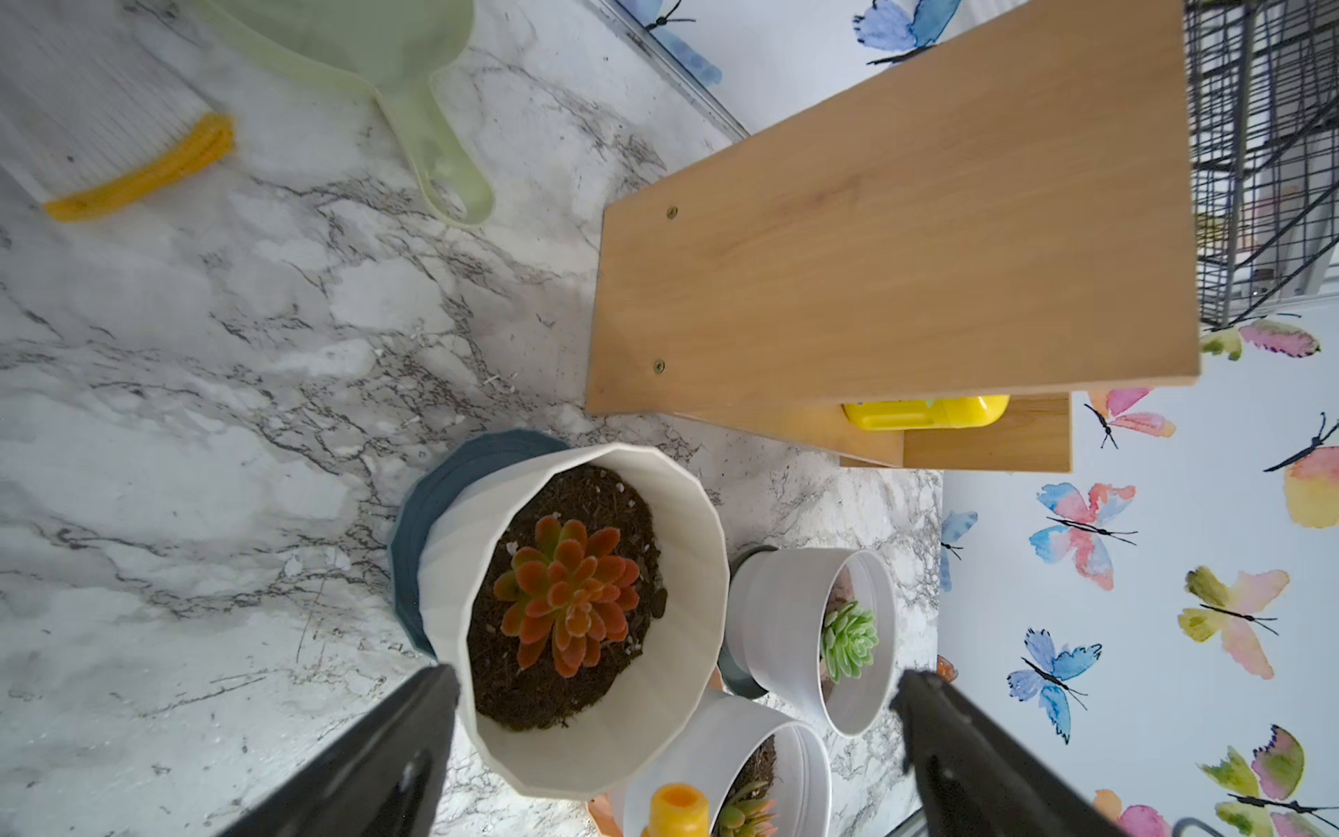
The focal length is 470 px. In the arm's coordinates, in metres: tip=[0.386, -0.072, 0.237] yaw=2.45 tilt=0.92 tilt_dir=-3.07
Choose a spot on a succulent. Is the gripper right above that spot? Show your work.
Succulent: pixel (569, 582)
Going straight down, the gripper lands at: (431, 578)
Error right in the image ≈ 0.044 m
Error up in the image ≈ -0.001 m
Image right, in the arm's axes = (cos(yaw), sin(yaw)) = (cos(2.45), sin(2.45)) = (-0.770, 0.638)
Image up, in the arm's axes = (-sin(yaw), cos(yaw)) = (-0.638, -0.770)
Move = error right × image right + error up × image up = 0.044 × (-0.770, 0.638) + (-0.001) × (-0.638, -0.770) = (-0.033, 0.029) m
Goal = tip + move = (0.386, -0.072) + (-0.033, 0.029) = (0.353, -0.043) m
Distance to move = √((-0.033)² + 0.029²) = 0.044 m
Lined up (within 0.02 m)? 0.044 ≥ 0.02, so no
